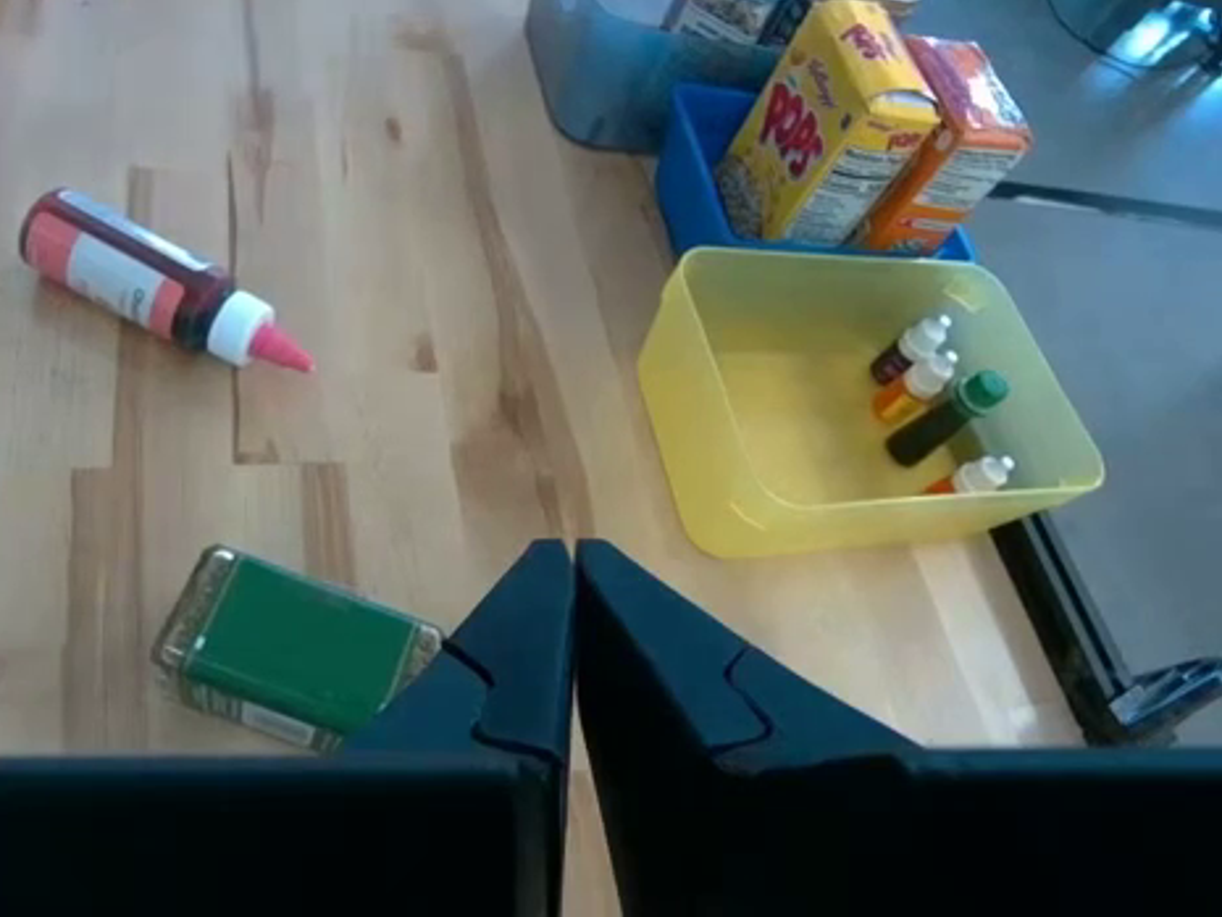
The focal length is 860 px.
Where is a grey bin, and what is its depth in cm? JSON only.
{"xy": [579, 80], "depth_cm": 45.6}
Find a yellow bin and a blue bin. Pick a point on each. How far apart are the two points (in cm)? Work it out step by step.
Yellow bin: at (724, 419), depth ≈ 33.1 cm
Blue bin: at (702, 166), depth ≈ 41.4 cm
Difference across the image ≈ 12.5 cm
Depth difference = 41.4 − 33.1 = 8.3 cm
Distance = √(difference across the image² + depth difference²) = √(12.5² + 8.3²) = 15.0 cm
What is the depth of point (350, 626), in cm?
27.0
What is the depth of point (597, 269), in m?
0.440
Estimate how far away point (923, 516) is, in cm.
35.9
